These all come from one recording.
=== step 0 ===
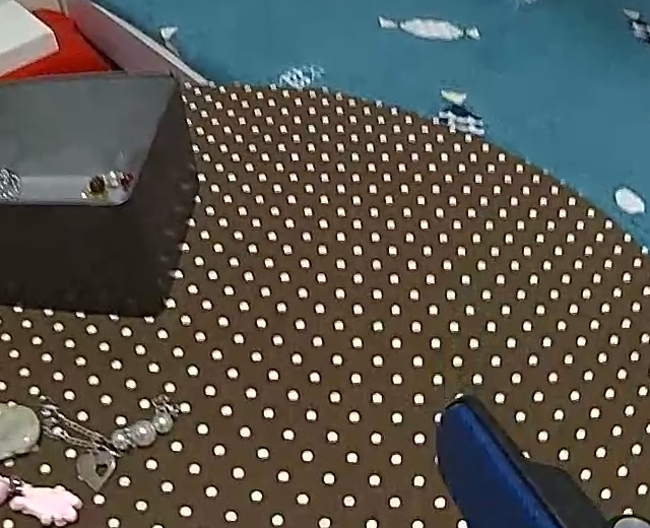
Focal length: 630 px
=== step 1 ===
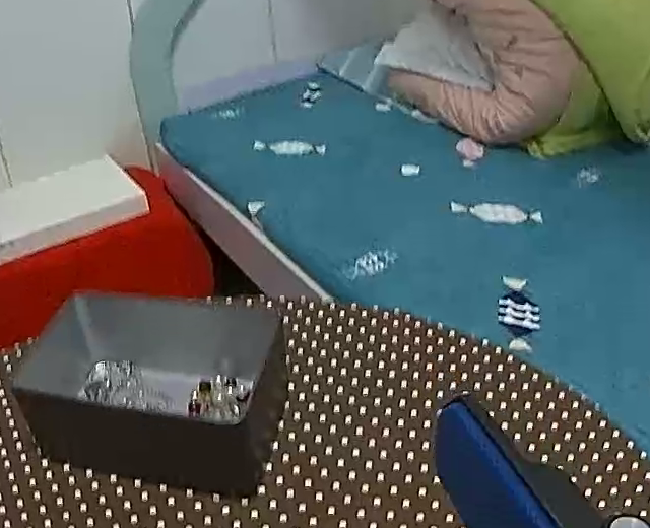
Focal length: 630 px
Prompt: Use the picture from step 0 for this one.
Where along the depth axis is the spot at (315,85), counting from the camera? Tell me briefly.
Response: I'd say 35.3 inches.

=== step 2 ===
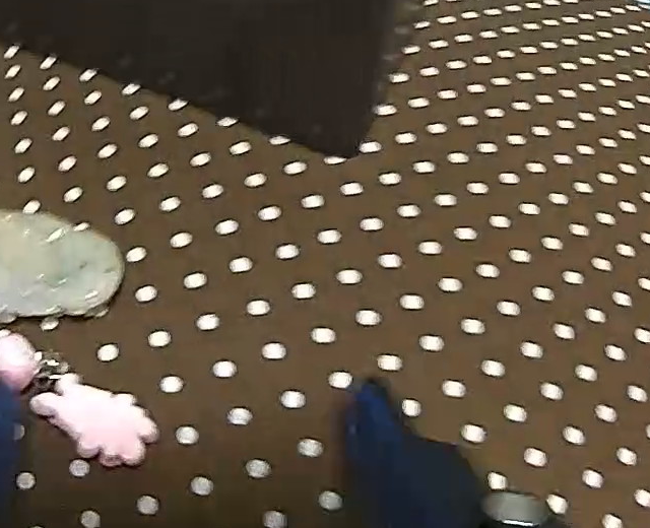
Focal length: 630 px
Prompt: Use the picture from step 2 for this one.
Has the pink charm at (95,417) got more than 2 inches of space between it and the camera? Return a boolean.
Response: True

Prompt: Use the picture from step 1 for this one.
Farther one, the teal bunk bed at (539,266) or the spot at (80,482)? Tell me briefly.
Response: The teal bunk bed at (539,266) is more distant.

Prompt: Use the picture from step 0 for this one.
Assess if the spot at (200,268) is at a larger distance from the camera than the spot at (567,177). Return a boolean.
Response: False

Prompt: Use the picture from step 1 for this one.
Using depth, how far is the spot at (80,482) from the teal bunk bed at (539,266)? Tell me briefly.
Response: I'd say 32.3 inches.

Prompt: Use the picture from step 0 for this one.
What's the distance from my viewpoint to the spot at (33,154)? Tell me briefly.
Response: 12.5 inches or so.

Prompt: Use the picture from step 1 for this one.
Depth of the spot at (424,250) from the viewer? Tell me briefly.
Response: It's 41.2 inches away.

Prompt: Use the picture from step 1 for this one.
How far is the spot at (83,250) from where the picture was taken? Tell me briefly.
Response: Maybe 50.1 inches.

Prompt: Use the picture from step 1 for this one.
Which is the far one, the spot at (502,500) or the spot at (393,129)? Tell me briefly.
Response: The spot at (393,129) is further.

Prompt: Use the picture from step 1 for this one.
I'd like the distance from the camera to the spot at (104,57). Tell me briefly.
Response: 56.8 inches, roughly.

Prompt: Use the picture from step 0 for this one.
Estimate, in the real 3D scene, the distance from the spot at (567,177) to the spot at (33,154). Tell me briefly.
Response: roughly 25.5 inches

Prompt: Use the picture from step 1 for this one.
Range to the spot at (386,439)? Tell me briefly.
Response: Close to 14.7 inches.

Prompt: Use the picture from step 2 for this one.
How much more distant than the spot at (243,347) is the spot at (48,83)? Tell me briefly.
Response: Looks like 1.6 inches.

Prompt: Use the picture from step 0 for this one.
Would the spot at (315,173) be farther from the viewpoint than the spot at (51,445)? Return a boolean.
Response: True

